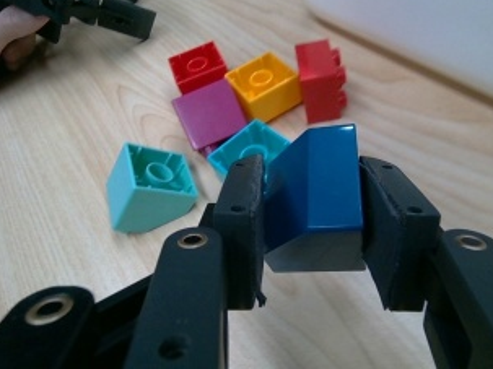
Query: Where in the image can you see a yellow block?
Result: <264, 80>
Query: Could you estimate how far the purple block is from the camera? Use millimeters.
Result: Its depth is about 183 millimeters.
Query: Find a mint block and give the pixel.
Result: <150, 187>
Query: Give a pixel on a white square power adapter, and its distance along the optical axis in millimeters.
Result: This image doesn't seem to have a white square power adapter in it.
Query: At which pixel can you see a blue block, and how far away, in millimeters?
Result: <316, 194>, 88 millimeters
